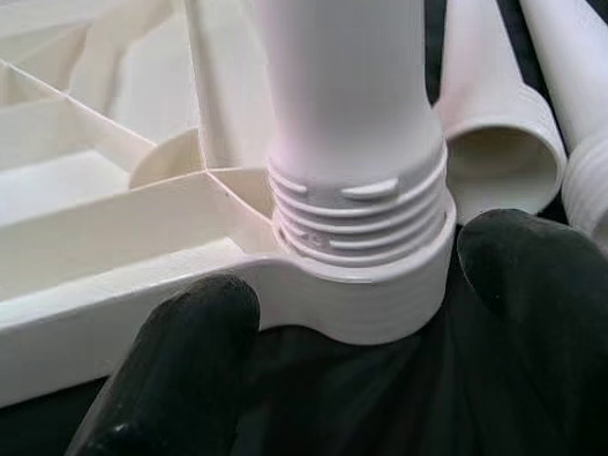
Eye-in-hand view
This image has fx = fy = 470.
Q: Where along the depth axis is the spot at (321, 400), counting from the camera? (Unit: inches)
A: I'd say 5 inches.
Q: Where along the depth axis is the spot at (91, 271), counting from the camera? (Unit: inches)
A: I'd say 6 inches.
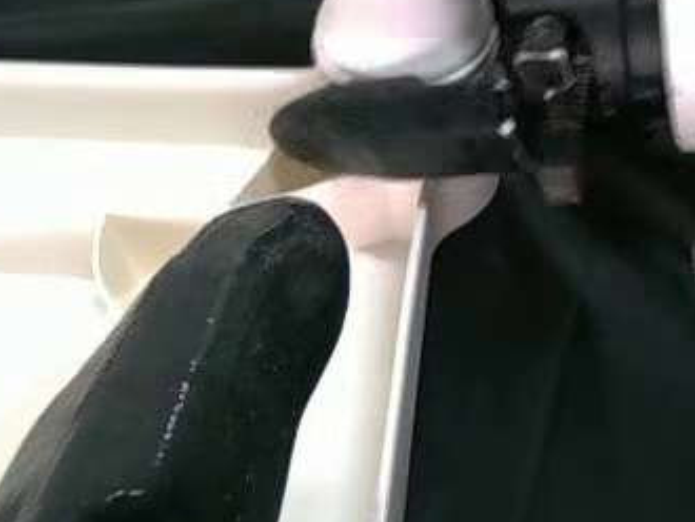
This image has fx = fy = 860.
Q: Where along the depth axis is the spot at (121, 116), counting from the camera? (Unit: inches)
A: I'd say 10 inches.
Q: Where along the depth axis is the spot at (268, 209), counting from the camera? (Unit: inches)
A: I'd say 4 inches.
